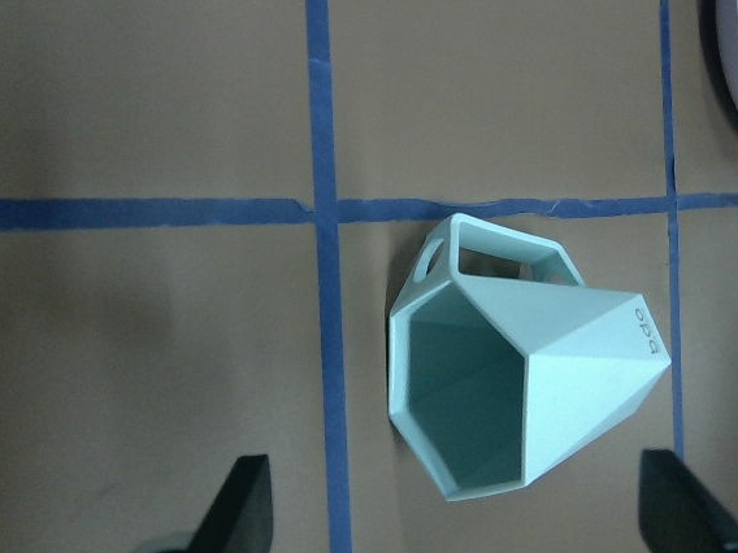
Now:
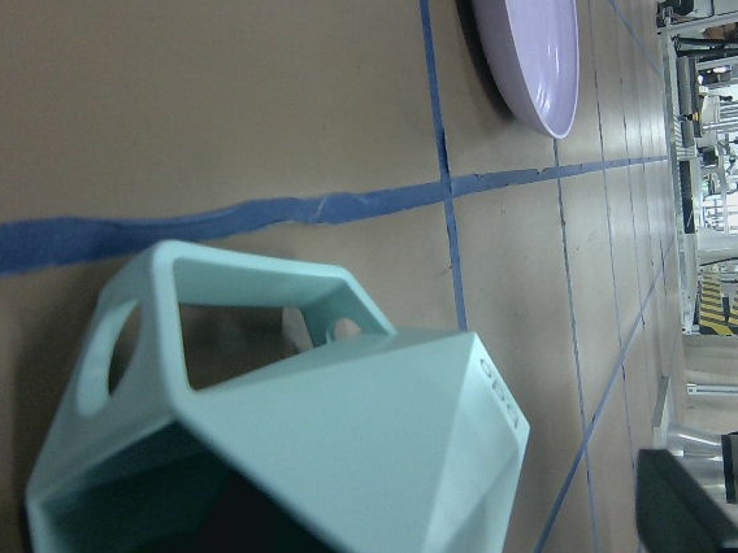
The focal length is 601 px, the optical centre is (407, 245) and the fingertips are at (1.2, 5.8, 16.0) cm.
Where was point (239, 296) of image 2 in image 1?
[493, 249]
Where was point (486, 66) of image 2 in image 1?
[734, 103]
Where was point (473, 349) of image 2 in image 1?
[632, 300]
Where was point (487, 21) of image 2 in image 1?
[730, 65]
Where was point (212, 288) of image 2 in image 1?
[477, 241]
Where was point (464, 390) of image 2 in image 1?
[612, 312]
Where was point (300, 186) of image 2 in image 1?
[541, 192]
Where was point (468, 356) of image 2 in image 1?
[625, 301]
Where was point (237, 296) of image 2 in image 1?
[491, 248]
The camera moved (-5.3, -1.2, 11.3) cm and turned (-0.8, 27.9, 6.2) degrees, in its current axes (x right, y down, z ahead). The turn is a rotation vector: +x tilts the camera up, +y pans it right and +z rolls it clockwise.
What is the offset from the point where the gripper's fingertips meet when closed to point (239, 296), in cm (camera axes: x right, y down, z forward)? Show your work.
In image 1: (493, 249)
Lens distortion: small
With the camera's turn undone = (493, 249) rotated by (0.8, -27.9, -6.2) degrees = (191, 247)
Parallax in y = 247 − 296 = -49 px
Pixels from centre = 247 − 245 = 2 px
Depth = (focal length × move down − pixels from centre × move ahead) ÷ parallax = (601 × (-1.2) − 2 × 11.3) ÷ (-49) = (-721.2 − 22.6) ÷ (-49) = -743.8 ÷ (-49) = 15.2 cm
Right of the camera = (x − centre x) × depth ÷ focal length = (239 − 407) × 15.2 ÷ 601 = -4.2 cm
Down from the camera = (y − centre y) × depth ÷ focal length = (296 − 245) × 15.2 ÷ 601 = 1.3 cm
From the fingertips = (right, down, depth) − fingertips = (-4.2, 1.3, 15.2) − (1.2, 5.8, 16.0) = (-5.4, -4.5, -0.8) cm
Would the fingertips close on that exact spot? no
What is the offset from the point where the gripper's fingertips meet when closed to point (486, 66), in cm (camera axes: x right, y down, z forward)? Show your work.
In image 1: (734, 103)
Lens distortion: small
With the camera's turn undone = (734, 103) rotated by (0.8, -27.9, -6.2) degrees = (400, 95)
Parallax in x = 400 − 486 = -86 px
Pixels from centre = 400 − 407 = -7 px
Depth = (focal length × move right − pixels from centre × move ahead) ÷ parallax = (601 × (-5.3) − (-7) × 11.3) ÷ (-86) = (-3185.3 − (-79.1)) ÷ (-86) = -3106.2 ÷ (-86) = 36.1 cm
Right of the camera = (x − centre x) × depth ÷ focal length = (486 − 407) × 36.1 ÷ 601 = 4.7 cm
Down from the camera = (y − centre y) × depth ÷ focal length = (66 − 245) × 36.1 ÷ 601 = -10.8 cm
From the fingertips = (right, down, depth) − fingertips = (4.7, -10.8, 36.1) − (1.2, 5.8, 16.0) = (3.5, -16.6, 20.1) cm
Would the fingertips close on that exact spot? no
